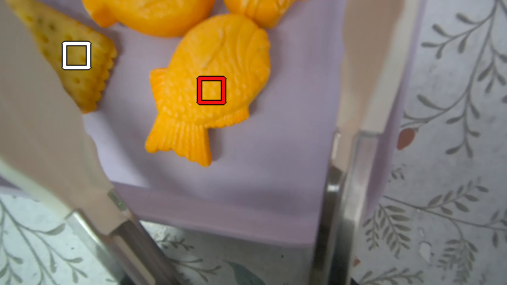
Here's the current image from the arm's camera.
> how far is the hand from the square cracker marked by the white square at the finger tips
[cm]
11.5 cm.
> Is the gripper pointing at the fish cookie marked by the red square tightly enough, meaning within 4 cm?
No.
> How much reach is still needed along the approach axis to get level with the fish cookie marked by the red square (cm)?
1.8 cm.
